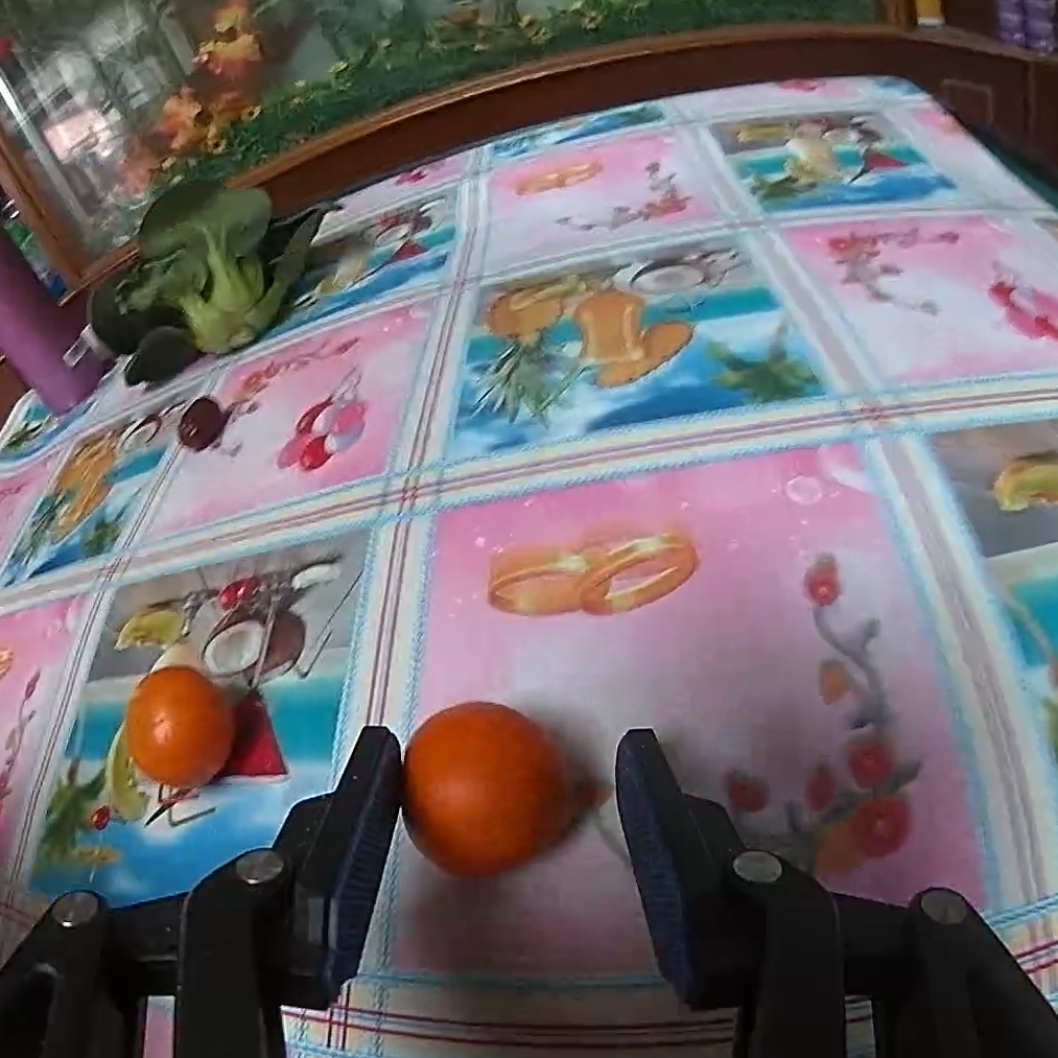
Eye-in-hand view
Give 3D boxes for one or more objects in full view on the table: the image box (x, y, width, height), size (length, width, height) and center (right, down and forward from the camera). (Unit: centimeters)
orange fruit: [403, 702, 176, 174]; [2.9, 2.7, 3.3]; [-0.5, 5.1, 11.2] cm

